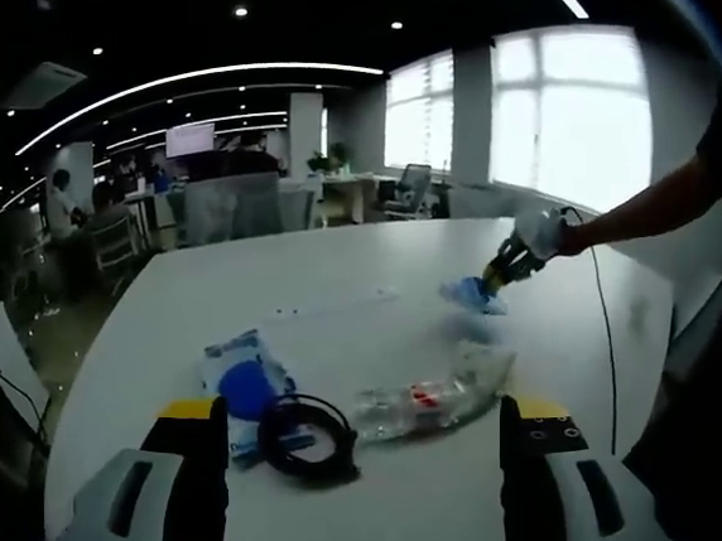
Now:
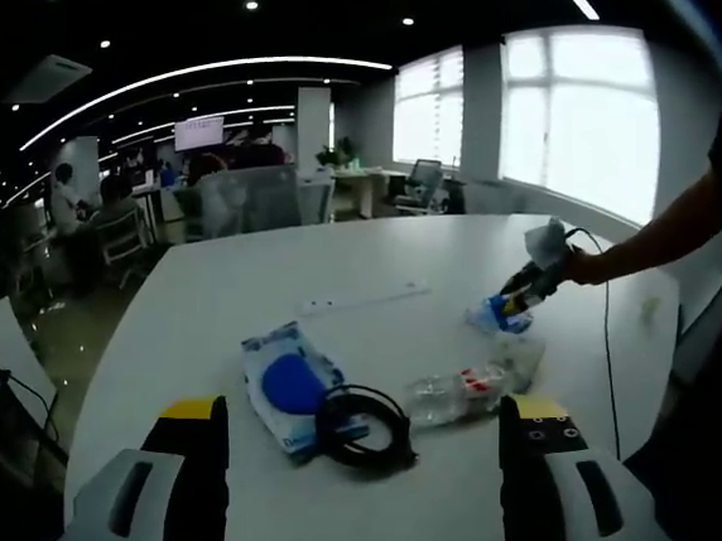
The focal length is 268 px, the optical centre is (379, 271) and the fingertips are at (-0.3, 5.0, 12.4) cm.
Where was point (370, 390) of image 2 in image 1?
[318, 400]
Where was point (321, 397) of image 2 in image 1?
[268, 405]
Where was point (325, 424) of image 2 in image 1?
[267, 432]
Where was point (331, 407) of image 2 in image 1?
[276, 416]
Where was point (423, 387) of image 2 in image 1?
[366, 400]
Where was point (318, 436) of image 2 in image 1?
[260, 444]
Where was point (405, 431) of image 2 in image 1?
[350, 444]
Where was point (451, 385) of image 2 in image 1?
[397, 399]
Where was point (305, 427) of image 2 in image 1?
[251, 434]
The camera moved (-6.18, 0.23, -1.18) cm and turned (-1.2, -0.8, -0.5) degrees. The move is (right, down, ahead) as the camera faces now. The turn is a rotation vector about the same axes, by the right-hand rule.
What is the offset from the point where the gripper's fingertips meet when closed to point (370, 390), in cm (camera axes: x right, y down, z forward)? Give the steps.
Match in image 1: (318, 400)
Lens distortion: too large to triangulate
Estimated depth ≈ 31.8 cm
Right of the camera ≈ -1.1 cm
Down from the camera ≈ 15.2 cm
Offset = (right, down, depth) - fingertips = (-1.1, 15.2, 31.8) - (-0.3, 5.0, 12.4) = (-0.8, 10.2, 19.4) cm
Is that point where the fingertips would close? no
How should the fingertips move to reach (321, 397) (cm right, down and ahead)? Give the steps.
Match in image 1: (268, 405)
Lens distortion: too large to triangulate
Estimated depth ≈ 31.4 cm
Right of the camera ≈ -7.5 cm
Down from the camera ≈ 16.4 cm
Offset = (right, down, depth) - fingertips = (-7.5, 16.4, 31.4) - (-0.3, 5.0, 12.4) = (-7.2, 11.4, 19.0) cm
Is that point where the fingertips would close? no
